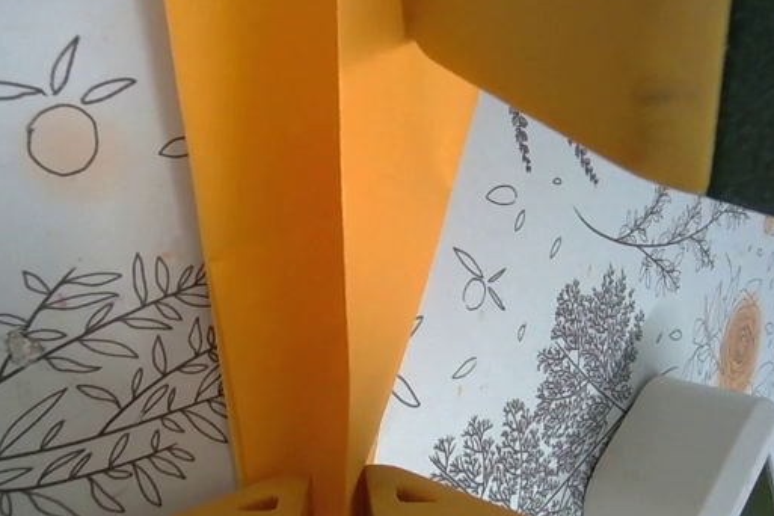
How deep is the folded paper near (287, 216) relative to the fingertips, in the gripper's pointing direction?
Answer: 10 millimeters
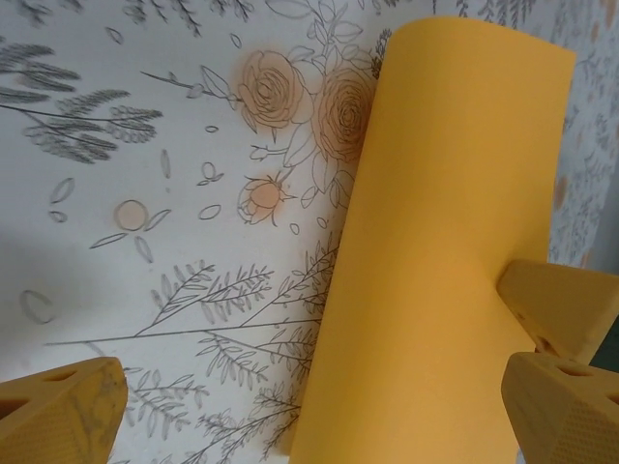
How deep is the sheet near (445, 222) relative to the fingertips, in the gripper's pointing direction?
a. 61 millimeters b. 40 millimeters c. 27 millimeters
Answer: a.
